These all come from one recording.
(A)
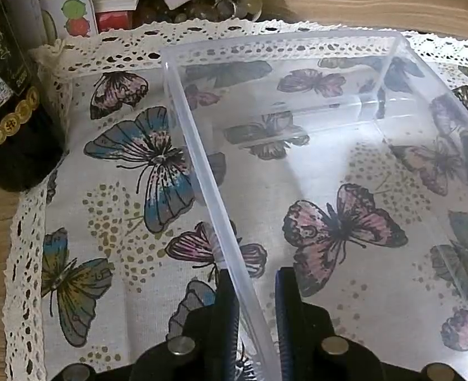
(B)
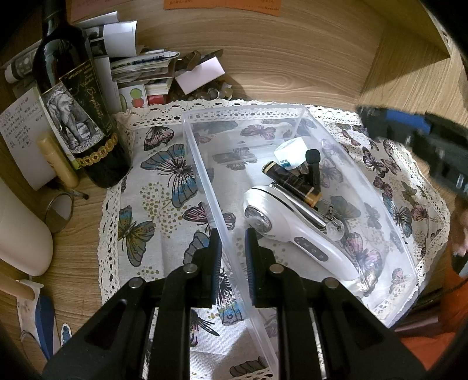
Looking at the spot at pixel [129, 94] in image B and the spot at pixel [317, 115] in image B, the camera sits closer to the spot at pixel [129, 94] in image B.
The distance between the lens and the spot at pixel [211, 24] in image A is 24 cm.
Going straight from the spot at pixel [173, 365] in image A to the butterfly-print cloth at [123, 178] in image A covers 16 cm.
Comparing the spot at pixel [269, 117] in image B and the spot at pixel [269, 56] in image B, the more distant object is the spot at pixel [269, 56] in image B.
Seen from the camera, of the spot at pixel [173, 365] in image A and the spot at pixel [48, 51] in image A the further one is the spot at pixel [48, 51] in image A.
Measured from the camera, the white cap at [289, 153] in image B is 21 cm away.
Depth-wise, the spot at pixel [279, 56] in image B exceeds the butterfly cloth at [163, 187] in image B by 9 cm.
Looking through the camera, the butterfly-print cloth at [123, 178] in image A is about 21 cm away.
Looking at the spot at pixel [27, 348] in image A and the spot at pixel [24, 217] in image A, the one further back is the spot at pixel [24, 217] in image A.
